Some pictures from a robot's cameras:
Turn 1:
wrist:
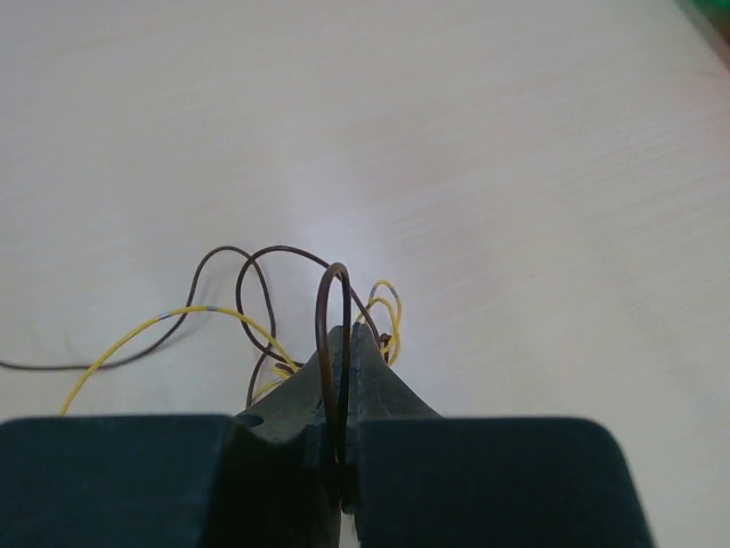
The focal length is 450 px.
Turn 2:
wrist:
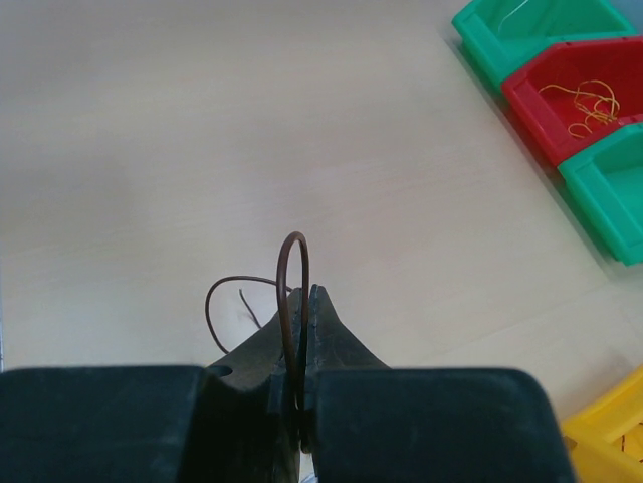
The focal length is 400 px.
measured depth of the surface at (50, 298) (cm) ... 29
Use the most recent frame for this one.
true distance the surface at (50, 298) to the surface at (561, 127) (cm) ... 50
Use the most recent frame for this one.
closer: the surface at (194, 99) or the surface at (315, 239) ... surface at (315, 239)
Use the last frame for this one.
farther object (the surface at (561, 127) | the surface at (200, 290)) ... surface at (561, 127)
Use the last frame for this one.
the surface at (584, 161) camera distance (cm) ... 40
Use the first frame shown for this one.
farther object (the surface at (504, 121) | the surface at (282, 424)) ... surface at (504, 121)
